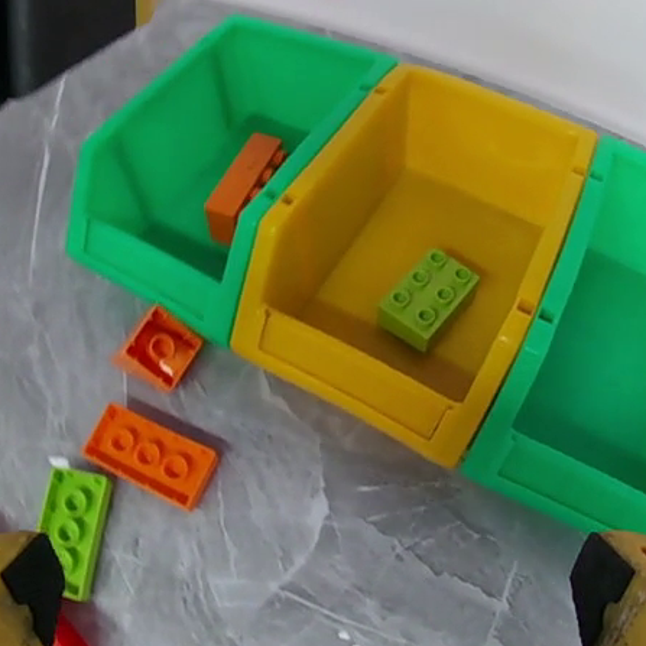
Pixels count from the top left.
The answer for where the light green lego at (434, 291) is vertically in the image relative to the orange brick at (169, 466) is up.
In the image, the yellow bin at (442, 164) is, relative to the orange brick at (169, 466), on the right.
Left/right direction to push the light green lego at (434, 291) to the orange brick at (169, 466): left.
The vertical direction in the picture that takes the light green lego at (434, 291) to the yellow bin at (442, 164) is up.
